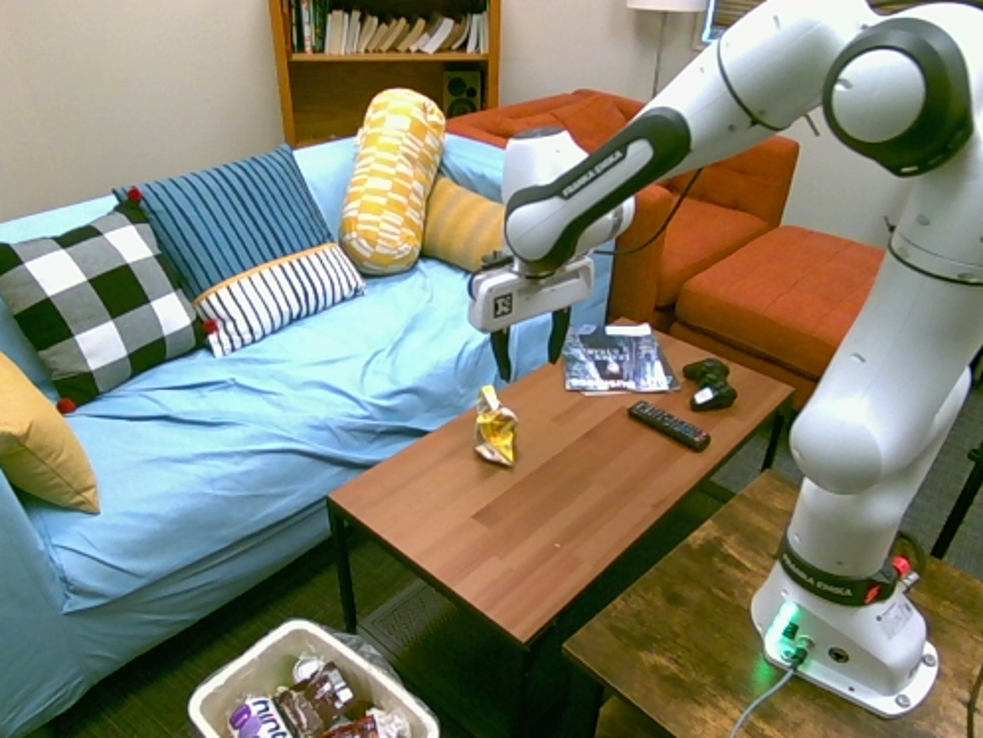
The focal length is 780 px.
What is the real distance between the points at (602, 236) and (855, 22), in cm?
34.6
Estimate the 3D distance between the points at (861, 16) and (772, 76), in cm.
8.0
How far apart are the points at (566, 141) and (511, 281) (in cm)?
19.2
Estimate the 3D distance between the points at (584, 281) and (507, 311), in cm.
13.6
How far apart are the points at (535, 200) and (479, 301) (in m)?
0.20
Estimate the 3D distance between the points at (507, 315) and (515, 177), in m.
0.19
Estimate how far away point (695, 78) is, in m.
0.76
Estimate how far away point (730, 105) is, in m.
0.74
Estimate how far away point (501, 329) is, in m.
1.09
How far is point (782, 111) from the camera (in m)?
0.73
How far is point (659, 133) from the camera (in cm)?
76.7
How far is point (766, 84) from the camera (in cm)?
71.1
